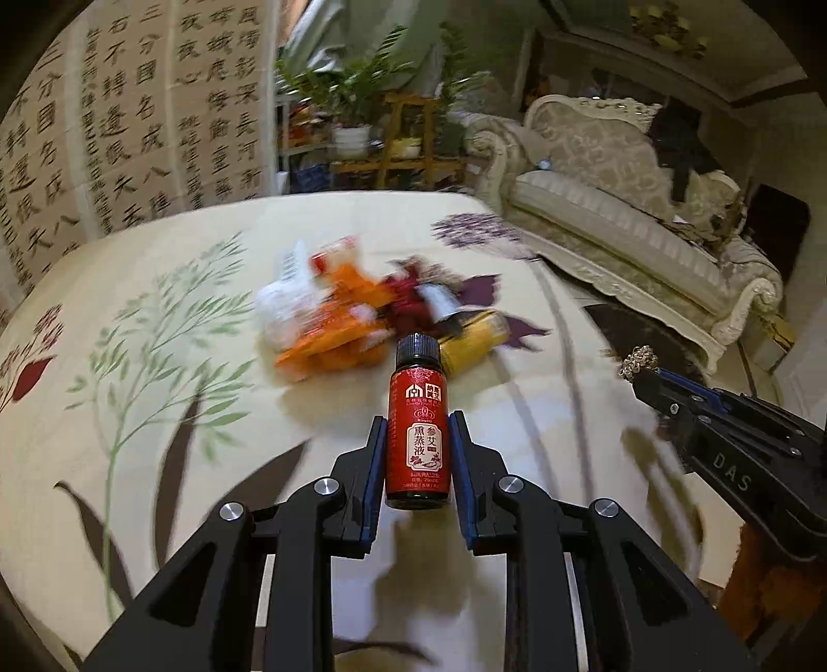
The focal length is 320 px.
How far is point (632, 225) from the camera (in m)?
1.158
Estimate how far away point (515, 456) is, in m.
0.158
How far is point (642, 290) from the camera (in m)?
1.272
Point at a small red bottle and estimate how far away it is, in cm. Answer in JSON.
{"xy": [417, 474], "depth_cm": 10.0}
